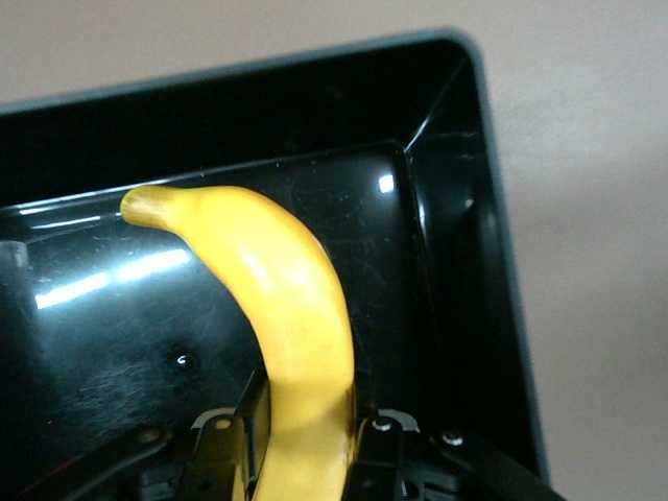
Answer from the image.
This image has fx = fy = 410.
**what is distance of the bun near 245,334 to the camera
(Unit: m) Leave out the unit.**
Bun not found

**At which pixel can you see a banana, and how far away, in m?**
282,303, 0.133 m

**How far is the spot at 339,142 from me, looking through this camera in m? Leave out the unit.**
0.226

